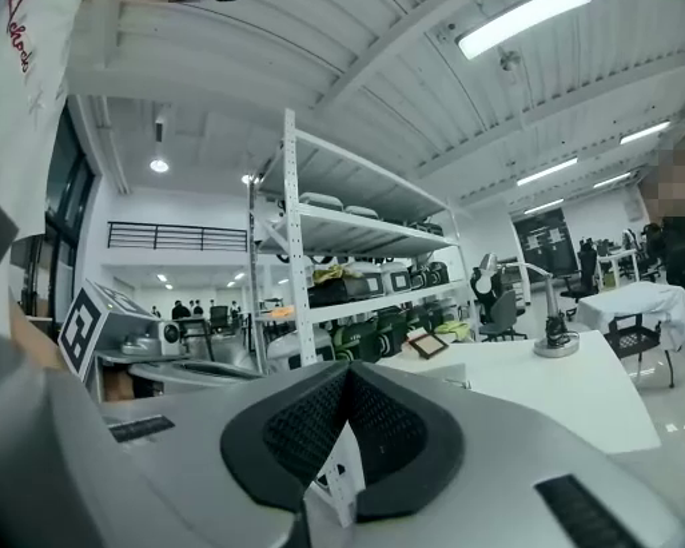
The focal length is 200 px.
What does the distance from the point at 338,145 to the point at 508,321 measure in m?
2.82

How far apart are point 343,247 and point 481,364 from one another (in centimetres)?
117.6

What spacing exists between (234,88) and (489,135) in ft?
9.83

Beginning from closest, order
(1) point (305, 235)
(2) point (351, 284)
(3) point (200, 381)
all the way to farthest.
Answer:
(3) point (200, 381), (2) point (351, 284), (1) point (305, 235)

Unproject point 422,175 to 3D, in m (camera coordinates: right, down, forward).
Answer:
(1.244, -1.522, 2.777)

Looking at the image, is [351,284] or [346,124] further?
[346,124]

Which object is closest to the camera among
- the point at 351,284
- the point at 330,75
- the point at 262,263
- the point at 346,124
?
the point at 351,284

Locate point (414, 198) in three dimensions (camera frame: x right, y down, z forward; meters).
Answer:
(0.651, -0.679, 1.675)

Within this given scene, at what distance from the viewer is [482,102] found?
59.29 inches

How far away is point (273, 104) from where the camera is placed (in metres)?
1.49

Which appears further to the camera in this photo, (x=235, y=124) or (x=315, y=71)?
(x=235, y=124)

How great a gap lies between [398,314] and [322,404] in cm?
135.1

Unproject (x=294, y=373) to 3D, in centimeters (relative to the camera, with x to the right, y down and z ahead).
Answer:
(-2.6, 5.3, 10.2)

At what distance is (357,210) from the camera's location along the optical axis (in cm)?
129.2

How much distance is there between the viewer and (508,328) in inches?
68.74

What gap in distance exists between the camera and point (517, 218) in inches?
156.44

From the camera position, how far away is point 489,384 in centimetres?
42.9

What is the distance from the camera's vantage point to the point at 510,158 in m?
2.49

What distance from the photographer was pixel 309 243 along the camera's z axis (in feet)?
4.24

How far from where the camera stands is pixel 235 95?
1301mm

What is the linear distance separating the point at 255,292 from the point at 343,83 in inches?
68.71

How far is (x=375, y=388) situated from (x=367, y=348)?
1066 mm

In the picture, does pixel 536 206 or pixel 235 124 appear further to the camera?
pixel 536 206
